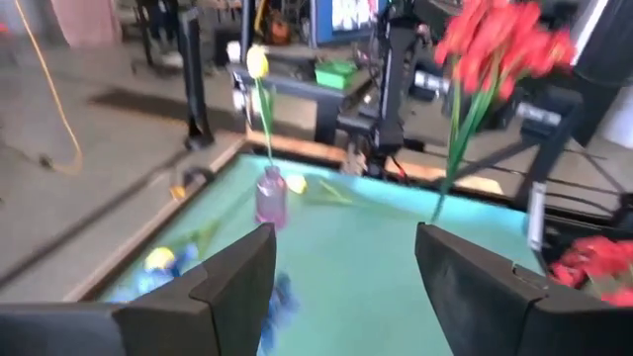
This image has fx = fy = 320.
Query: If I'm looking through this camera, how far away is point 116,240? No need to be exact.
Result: 173 centimeters
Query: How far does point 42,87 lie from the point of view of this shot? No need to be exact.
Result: 336 centimeters
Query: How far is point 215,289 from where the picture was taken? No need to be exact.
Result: 6 centimeters
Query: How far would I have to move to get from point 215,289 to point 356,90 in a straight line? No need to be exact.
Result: 109 centimeters
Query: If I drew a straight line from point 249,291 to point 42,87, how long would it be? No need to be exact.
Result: 451 centimeters
